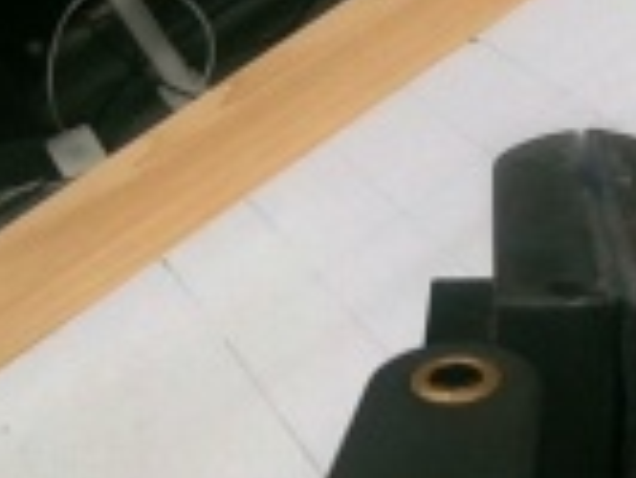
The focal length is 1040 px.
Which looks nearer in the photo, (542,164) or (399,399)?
(399,399)

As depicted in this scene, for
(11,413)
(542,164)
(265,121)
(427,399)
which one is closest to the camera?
(427,399)

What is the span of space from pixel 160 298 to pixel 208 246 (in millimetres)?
21

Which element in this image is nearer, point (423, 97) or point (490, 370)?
point (490, 370)

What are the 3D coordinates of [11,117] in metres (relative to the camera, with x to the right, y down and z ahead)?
(-0.430, -0.174, 1.638)

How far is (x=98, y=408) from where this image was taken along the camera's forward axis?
0.965ft

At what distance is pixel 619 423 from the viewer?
89 millimetres

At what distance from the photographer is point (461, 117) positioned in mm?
315

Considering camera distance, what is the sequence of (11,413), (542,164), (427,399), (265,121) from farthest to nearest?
1. (265,121)
2. (11,413)
3. (542,164)
4. (427,399)

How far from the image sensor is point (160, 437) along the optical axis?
0.277 metres

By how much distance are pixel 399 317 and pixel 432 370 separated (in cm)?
18.8

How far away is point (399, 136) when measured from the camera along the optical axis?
12.64 inches

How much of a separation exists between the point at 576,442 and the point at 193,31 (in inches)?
71.11

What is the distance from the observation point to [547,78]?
0.309 m

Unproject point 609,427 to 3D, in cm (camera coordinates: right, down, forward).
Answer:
(2.6, 1.7, 8.9)

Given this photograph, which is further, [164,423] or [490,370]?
[164,423]

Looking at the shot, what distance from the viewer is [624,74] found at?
0.297m

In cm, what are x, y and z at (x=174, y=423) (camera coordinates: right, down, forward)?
(-3.5, 4.8, 27.8)

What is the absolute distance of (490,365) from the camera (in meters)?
0.081

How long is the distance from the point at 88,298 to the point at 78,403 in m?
0.068

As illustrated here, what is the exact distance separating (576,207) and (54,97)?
1.687 meters

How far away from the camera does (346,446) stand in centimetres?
7.3

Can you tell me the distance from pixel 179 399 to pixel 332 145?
0.311 feet
